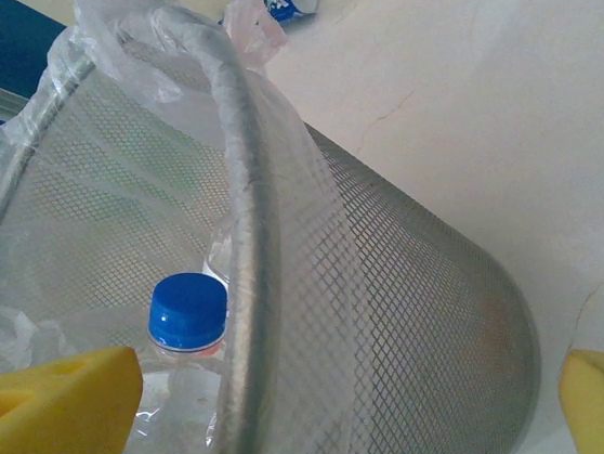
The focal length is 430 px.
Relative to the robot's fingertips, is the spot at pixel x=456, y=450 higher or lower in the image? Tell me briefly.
In the image, the spot at pixel x=456, y=450 appears lower than the robot's fingertips.

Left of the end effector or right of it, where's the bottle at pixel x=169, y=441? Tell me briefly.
Left.

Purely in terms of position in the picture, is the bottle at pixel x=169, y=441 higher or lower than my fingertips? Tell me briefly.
In the picture, the bottle at pixel x=169, y=441 appears lower than the fingertips.

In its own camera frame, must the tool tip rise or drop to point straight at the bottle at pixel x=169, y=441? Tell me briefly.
Down, in the camera frame.

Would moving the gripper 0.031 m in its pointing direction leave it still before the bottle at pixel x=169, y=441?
Yes

